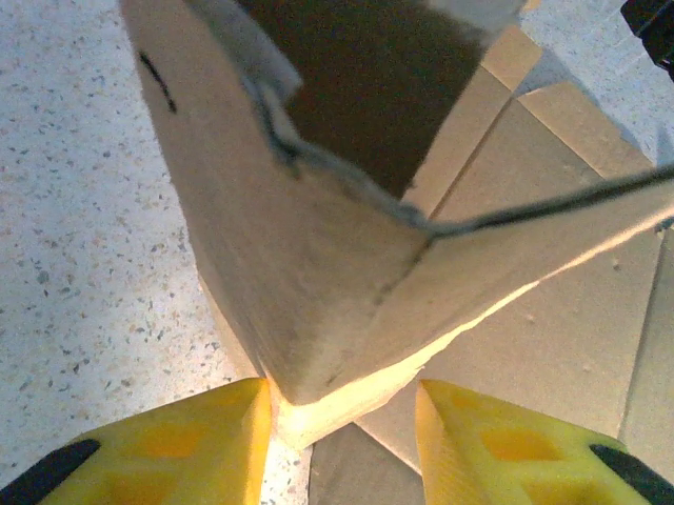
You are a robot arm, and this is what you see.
what is distance of point (647, 76) to the camera
Tell me briefly.
Answer: Somewhere near 0.41 metres.
what is distance of point (19, 97) to the camera
Tell me briefly.
Answer: Somewhere near 0.19 metres.
what is distance of point (648, 116) to the camera
Tell me briefly.
Answer: Somewhere near 0.38 metres.
what is distance of point (412, 410) to the camera
Tell me briefly.
Answer: Somewhere near 0.20 metres.
what is distance of point (458, 449) to the camera
Tell me briefly.
Answer: Somewhere near 0.06 metres.
